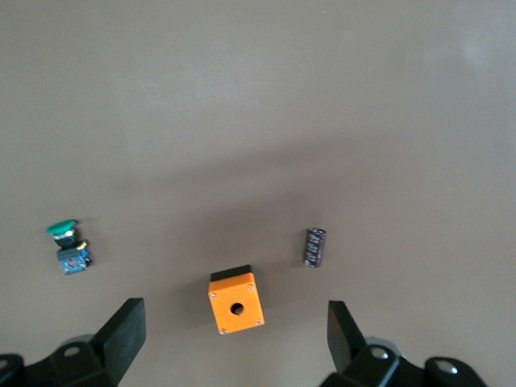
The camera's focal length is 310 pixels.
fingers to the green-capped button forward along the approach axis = 30.1 centimetres
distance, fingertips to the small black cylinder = 37.5 centimetres
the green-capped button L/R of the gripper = Left
